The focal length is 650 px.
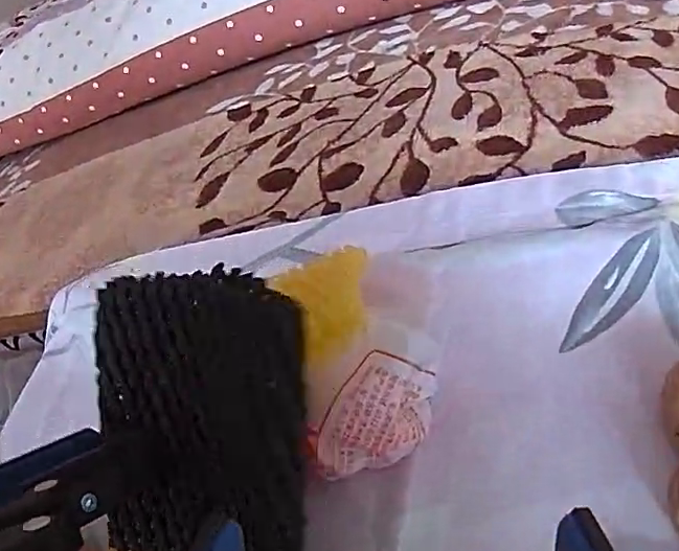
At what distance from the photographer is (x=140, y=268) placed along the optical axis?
14.41 inches

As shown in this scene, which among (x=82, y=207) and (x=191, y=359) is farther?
(x=82, y=207)

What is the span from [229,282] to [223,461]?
0.165 ft

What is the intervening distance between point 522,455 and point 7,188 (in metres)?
0.593

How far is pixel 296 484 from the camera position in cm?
17.3

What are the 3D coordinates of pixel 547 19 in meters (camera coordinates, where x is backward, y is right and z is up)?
(-0.409, 0.139, 0.183)

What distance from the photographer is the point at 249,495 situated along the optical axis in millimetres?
171

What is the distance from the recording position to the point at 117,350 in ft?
0.621

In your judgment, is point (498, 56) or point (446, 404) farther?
point (498, 56)

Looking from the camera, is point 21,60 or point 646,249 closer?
point 646,249

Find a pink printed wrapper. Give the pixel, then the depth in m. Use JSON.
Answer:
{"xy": [372, 427], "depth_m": 0.202}

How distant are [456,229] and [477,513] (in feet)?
0.447

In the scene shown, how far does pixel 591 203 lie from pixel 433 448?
0.130 m

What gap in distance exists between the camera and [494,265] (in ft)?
0.854

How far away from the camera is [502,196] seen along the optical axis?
28.6 centimetres

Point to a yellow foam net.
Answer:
(331, 291)

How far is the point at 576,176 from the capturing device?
0.277 m

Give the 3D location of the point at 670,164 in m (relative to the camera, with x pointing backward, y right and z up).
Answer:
(-0.260, 0.146, 0.054)

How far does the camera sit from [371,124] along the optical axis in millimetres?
383
